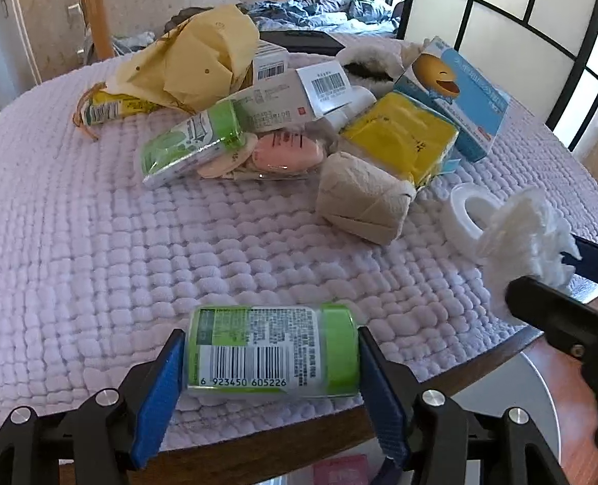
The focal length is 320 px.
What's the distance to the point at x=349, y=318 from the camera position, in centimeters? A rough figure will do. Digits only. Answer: 11
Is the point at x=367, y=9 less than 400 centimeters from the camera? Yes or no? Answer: yes
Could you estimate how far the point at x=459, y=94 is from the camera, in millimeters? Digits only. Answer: 206
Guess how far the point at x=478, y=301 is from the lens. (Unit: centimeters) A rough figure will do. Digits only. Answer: 15
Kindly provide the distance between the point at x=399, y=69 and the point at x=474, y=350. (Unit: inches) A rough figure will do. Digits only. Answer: 9
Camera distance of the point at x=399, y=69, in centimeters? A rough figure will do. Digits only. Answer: 23
